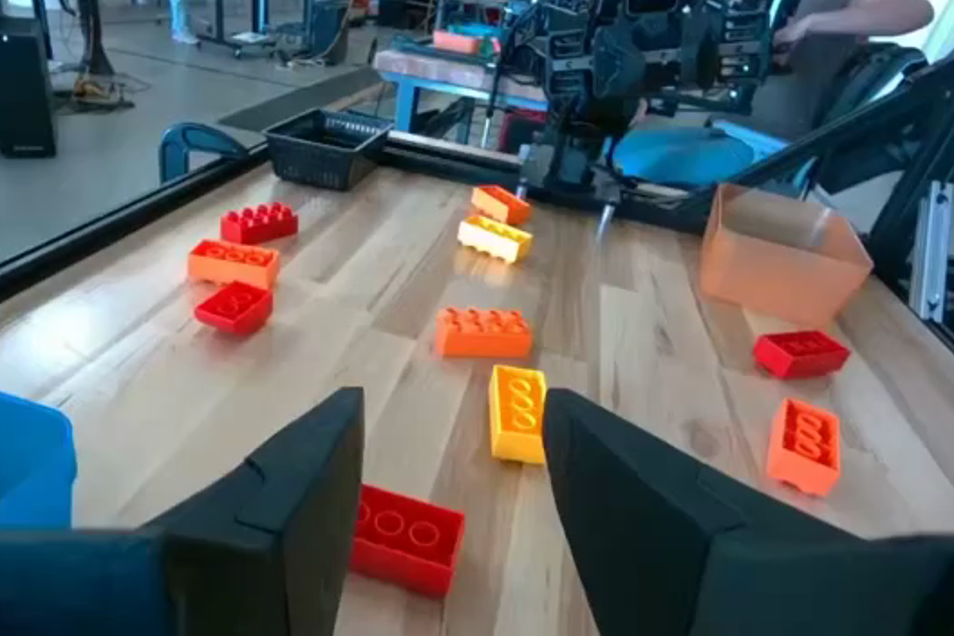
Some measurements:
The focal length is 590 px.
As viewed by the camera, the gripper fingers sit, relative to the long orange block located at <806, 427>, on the left.
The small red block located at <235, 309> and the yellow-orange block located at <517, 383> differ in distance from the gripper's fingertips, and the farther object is the small red block.
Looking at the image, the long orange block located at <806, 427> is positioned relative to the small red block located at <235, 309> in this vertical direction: down.
